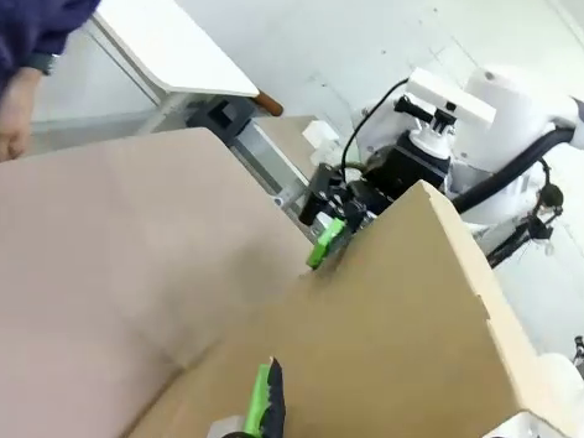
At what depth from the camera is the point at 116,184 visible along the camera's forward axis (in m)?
0.489

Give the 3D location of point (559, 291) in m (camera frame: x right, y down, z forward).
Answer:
(2.086, 0.534, 3.025)

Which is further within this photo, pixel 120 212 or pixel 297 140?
pixel 297 140

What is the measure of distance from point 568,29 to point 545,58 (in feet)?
1.011

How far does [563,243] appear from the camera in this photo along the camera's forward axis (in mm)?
2919

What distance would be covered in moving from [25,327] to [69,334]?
3.9 centimetres

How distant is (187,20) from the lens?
1.232m

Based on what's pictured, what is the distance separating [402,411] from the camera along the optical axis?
4.33 inches

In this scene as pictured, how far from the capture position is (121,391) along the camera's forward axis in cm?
31.6

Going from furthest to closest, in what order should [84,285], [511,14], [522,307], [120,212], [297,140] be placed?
[522,307] → [511,14] → [297,140] → [120,212] → [84,285]

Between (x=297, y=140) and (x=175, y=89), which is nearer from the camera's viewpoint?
(x=175, y=89)

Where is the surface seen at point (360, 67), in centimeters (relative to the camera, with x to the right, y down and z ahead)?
(46.5, -104.9, 294.9)

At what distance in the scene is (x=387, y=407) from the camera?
0.116 metres

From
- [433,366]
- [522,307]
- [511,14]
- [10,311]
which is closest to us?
[433,366]

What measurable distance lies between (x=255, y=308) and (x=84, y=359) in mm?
255

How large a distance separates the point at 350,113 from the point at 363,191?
281.6 cm

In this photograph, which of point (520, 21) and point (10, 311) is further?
point (520, 21)

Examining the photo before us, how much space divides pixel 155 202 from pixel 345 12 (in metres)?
2.765

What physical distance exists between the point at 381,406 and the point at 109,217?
396mm

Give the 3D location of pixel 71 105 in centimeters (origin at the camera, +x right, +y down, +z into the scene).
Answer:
(-86.8, -45.7, 158.5)

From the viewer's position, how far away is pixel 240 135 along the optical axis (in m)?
3.004

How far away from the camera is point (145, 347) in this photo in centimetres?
36.7

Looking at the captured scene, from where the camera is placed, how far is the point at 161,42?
933 mm
